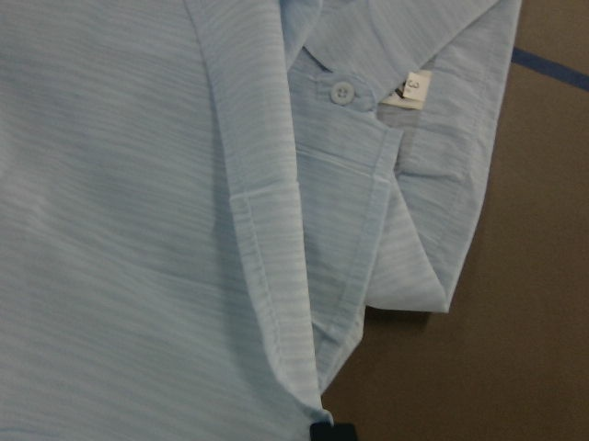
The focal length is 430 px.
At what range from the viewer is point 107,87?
0.211 meters

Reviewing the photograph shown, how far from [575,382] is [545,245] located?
0.211 feet

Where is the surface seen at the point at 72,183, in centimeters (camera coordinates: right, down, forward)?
(-10.5, -1.7, 20.1)

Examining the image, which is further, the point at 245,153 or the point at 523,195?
the point at 523,195

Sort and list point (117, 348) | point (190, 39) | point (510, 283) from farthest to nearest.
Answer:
point (190, 39) > point (510, 283) > point (117, 348)

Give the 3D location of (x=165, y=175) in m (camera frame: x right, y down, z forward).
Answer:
(-0.063, -0.021, 0.205)

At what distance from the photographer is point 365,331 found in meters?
0.193

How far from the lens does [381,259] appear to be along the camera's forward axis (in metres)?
0.193

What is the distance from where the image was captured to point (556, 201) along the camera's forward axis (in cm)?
21.6

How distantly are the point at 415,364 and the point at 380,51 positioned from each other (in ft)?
0.519

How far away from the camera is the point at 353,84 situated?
219mm

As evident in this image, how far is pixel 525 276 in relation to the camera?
205 millimetres

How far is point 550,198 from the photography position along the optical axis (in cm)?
21.6

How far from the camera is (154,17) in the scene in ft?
0.730

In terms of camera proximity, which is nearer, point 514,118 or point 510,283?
point 510,283

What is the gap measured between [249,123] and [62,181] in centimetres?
9.3

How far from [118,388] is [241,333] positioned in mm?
56

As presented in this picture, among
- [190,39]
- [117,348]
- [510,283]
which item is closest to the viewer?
[117,348]

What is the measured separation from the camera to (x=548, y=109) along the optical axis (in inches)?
9.00

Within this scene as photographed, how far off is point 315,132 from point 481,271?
0.105m

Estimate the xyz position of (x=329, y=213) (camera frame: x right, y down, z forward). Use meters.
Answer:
(0.016, -0.003, 0.199)

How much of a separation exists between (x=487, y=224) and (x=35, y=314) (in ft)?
0.697

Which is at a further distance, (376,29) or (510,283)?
(376,29)
